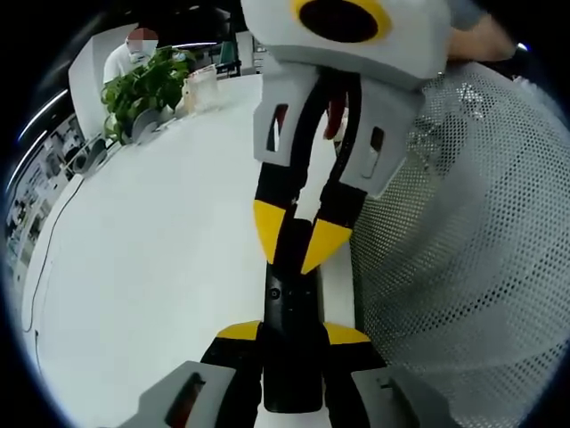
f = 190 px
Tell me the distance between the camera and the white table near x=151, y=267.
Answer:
15.0 centimetres, roughly.
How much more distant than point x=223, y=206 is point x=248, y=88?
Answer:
By about 41.3 centimetres.
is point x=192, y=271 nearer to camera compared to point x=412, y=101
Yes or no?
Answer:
no
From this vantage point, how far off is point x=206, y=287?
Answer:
Roughly 14.3 centimetres from the viewpoint.
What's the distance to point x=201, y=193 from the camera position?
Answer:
About 21.2 centimetres.
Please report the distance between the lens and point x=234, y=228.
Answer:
The camera is 18.0 centimetres from point x=234, y=228.
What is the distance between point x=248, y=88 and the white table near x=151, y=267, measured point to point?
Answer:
It's about 78.4 centimetres.
